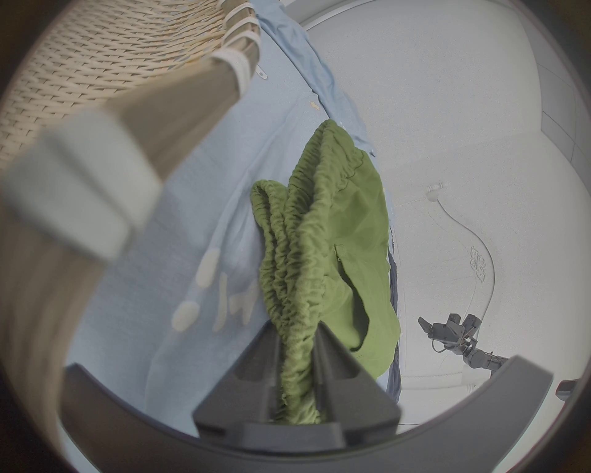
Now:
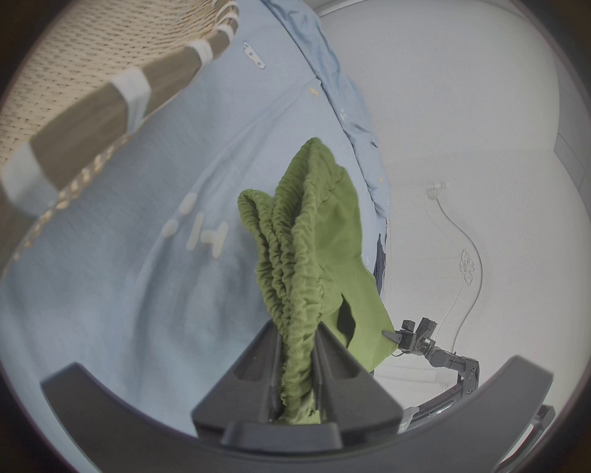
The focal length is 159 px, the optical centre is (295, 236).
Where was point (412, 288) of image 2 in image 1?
[426, 294]
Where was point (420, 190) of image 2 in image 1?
[419, 193]
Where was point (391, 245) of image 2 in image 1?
[400, 254]
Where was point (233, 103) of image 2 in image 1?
[244, 114]
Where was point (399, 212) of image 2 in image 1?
[402, 219]
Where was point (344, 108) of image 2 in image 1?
[343, 121]
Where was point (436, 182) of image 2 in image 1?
[433, 183]
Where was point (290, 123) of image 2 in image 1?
[303, 138]
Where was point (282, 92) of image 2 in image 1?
[289, 105]
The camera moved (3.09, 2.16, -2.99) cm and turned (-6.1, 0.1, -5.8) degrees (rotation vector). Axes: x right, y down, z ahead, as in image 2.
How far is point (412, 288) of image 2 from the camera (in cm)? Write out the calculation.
Same point in image 1: (426, 294)
Lens distortion: too large to triangulate
Estimated depth ≈ 82.4 cm
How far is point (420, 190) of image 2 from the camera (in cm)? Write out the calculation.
Same point in image 1: (419, 193)
Lens distortion: too large to triangulate
Estimated depth ≈ 109.0 cm
